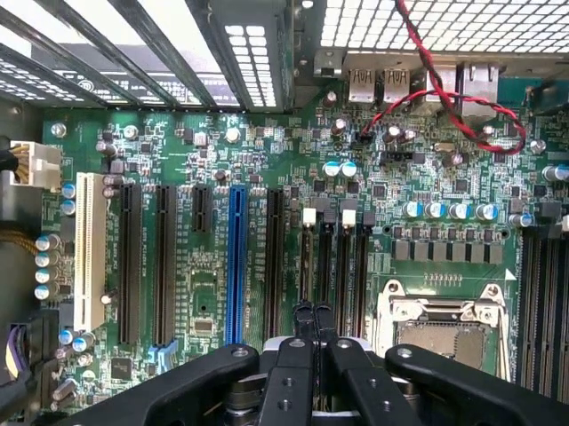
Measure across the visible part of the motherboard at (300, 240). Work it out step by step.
Actual span ≈ 27.0 cm
Edge pixels: (44, 259), (531, 224)
Span in pixels = √((531 - 44)² + (259 - 224)²) = 488 px
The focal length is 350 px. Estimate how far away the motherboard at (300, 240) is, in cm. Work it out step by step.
Distance = focal length · actual span / span in pixels = 350 · 27.0 / 488 = 19.4 cm
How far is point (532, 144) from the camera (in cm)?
19.3
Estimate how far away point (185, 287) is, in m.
0.200
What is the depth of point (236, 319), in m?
0.190
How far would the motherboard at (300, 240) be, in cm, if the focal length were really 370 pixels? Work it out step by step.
Distance = focal length · actual span / span in pixels = 370 · 27.0 / 488 = 20.5 cm
